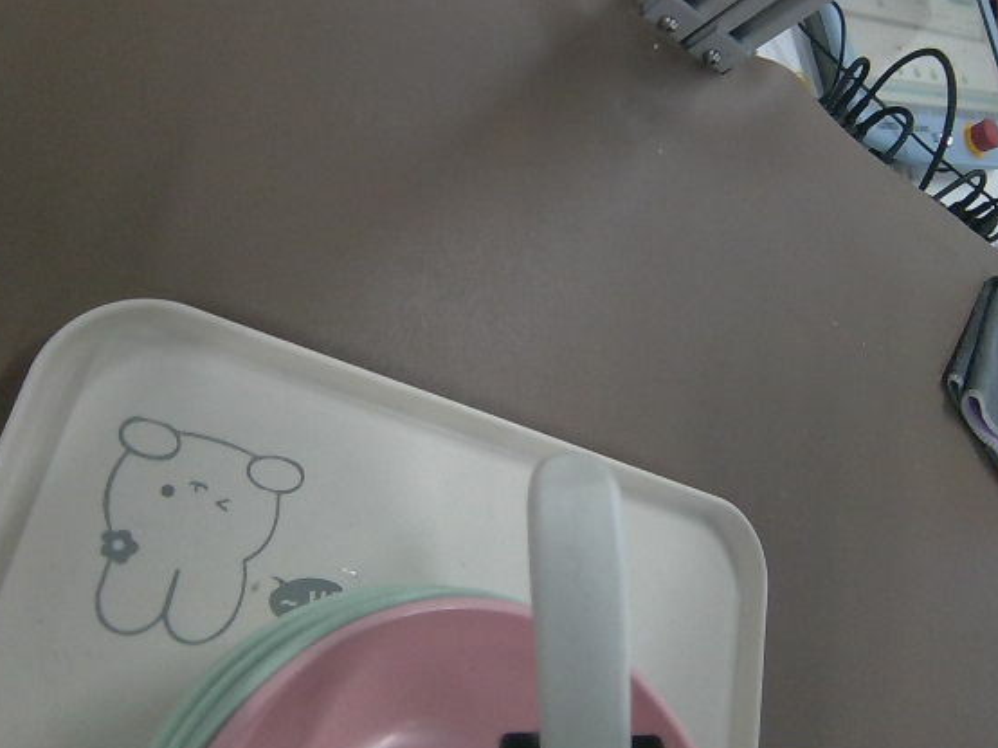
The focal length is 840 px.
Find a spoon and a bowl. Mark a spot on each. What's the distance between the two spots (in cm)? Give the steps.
Spoon: pixel (577, 601), depth ≈ 13.6 cm
Bowl: pixel (435, 696), depth ≈ 24.5 cm
Offset across the image ≈ 7.2 cm
Depth offset = 24.5 - 13.6 = 10.9 cm
Total distance = sqrt(offset across the image^2 + depth offset^2) = sqrt(7.2^2 + 10.9^2) = 13.1 cm
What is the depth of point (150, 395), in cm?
26.7
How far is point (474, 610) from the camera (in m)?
0.220
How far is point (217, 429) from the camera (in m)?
0.276
